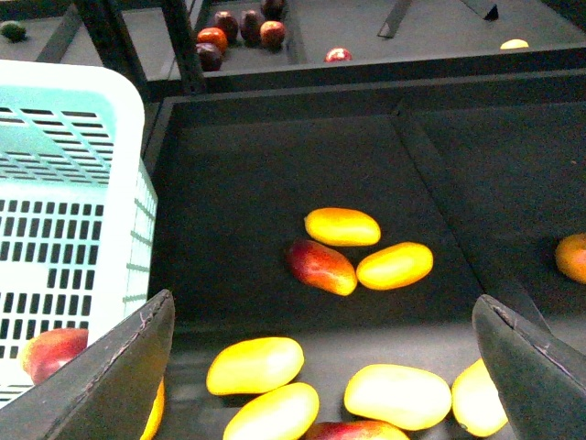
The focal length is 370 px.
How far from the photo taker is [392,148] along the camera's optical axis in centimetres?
77.0

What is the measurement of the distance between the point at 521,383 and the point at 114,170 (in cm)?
23.6

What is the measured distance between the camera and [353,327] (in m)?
0.489

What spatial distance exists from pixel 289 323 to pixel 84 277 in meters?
0.259

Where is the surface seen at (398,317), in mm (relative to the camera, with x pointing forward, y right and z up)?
(497, 144, -127)

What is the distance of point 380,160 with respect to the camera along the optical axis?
29.32 inches

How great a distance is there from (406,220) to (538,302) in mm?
225

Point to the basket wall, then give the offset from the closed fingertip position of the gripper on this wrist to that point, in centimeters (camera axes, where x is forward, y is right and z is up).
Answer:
[73,118], offset (18.1, -17.9, 10.5)

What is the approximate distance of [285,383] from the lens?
0.418 meters

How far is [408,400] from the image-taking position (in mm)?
373

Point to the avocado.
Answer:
[12, 31]

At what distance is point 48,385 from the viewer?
66mm

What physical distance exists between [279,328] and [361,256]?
6.72 inches

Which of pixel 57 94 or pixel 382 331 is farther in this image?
pixel 382 331

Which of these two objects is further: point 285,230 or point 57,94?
point 285,230

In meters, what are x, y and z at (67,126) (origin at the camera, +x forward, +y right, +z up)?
(0.289, -0.181, 0.078)

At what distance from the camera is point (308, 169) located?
2.402ft

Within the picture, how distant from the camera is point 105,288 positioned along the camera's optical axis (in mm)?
216

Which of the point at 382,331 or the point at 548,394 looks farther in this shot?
the point at 382,331
